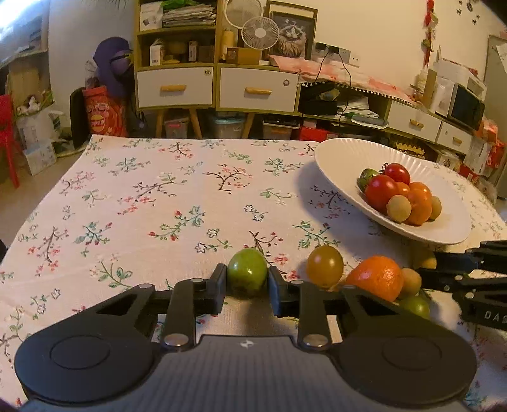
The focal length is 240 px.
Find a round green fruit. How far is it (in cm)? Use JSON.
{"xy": [248, 272], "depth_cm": 14.1}
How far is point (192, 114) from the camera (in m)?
1.06
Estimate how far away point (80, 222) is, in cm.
19.0
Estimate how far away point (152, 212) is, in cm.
21.0
